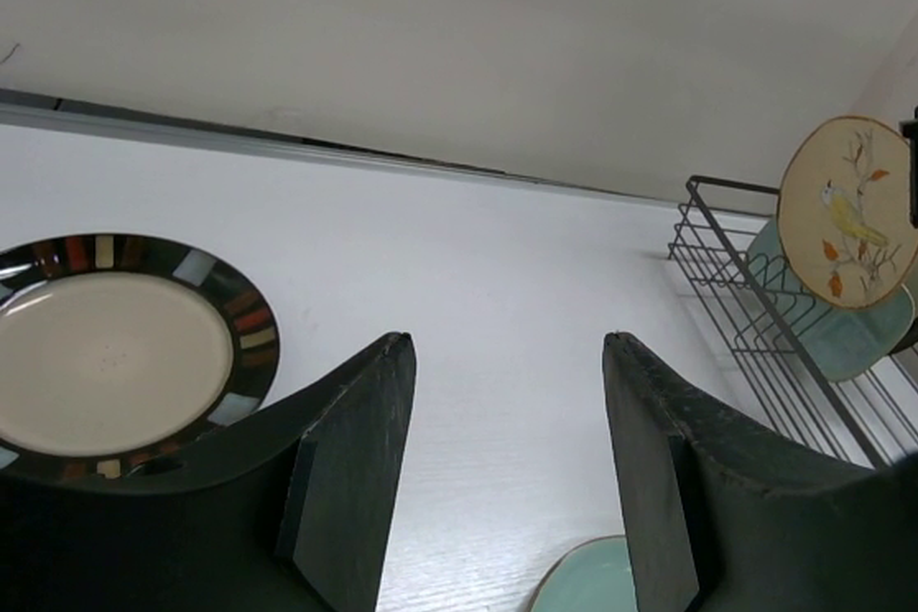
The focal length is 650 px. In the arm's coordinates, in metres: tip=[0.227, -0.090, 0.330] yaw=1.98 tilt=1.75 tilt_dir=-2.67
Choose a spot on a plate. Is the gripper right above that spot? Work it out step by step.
Plate: pixel (140, 341)
Where the gripper would land: below the picture
Offset right in the picture ≈ -0.179 m
Offset up in the picture ≈ 0.218 m
Picture right, in the arm's axes = (cos(yaw), sin(yaw)) = (cos(1.98), sin(1.98)) = (-0.398, 0.917)
Picture up, in the arm's axes = (-sin(yaw), cos(yaw)) = (-0.917, -0.398)
Move = offset right × picture right + offset up × picture up = -0.179 × (-0.398, 0.917) + 0.218 × (-0.917, -0.398) = (-0.129, -0.251) m
Goal = tip + move = (0.227, -0.090) + (-0.129, -0.251) = (0.098, -0.341) m
Length of the move = √((-0.129)² + (-0.251)²) = 0.282 m
Lined up (within 0.02 m)? 0.282 ≥ 0.02, so no
